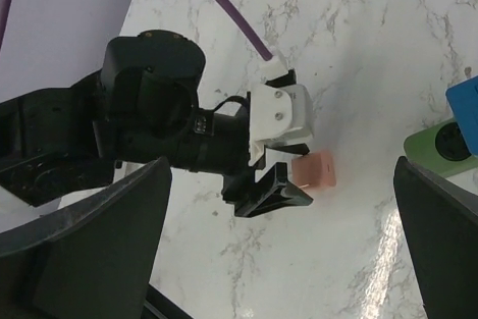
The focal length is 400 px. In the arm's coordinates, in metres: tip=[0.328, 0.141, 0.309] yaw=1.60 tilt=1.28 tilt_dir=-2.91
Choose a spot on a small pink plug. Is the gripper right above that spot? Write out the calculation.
Small pink plug: pixel (314, 173)
Where the gripper would land: (457, 223)
Gap right in the image ≈ -0.139 m
Gap up in the image ≈ 0.060 m
Image right, in the arm's axes = (cos(yaw), sin(yaw)) = (cos(1.60), sin(1.60)) = (-0.029, 1.000)
Image up, in the arm's axes = (-sin(yaw), cos(yaw)) = (-1.000, -0.029)
Move = gap right × image right + gap up × image up = -0.139 × (-0.029, 1.000) + 0.060 × (-1.000, -0.029) = (-0.056, -0.141) m
New position = tip + move = (0.328, 0.141) + (-0.056, -0.141) = (0.272, 0.000) m
Length of the move = √((-0.056)² + (-0.141)²) = 0.152 m
Lined up (within 0.02 m)? 0.152 ≥ 0.02, so no
